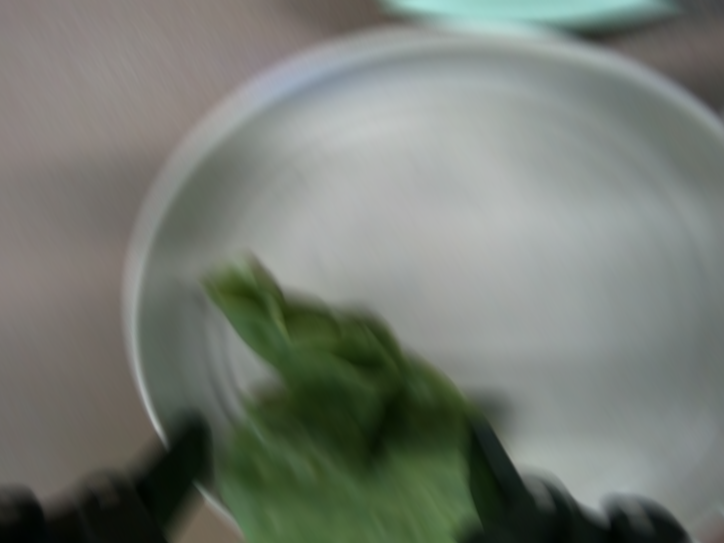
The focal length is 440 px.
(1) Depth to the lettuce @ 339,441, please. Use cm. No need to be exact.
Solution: Estimated at 15 cm.
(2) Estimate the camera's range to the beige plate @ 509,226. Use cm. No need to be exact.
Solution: Its depth is about 13 cm.
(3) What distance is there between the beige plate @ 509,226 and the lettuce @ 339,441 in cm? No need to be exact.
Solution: The distance is about 9 cm.
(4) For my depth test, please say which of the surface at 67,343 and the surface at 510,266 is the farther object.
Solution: It would be the surface at 67,343.
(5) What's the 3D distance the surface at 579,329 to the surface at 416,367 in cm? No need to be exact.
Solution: Around 5 cm.
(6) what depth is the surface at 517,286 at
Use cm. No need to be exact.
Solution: The depth is 14 cm.
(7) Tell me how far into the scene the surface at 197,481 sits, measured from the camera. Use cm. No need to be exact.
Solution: Depth: 14 cm.
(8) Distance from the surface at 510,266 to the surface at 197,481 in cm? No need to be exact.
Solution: Straight line: 12 cm.
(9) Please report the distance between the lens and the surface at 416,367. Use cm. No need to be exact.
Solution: Estimated at 15 cm.
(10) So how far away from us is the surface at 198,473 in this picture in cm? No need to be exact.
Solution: The surface at 198,473 sits about 14 cm away.
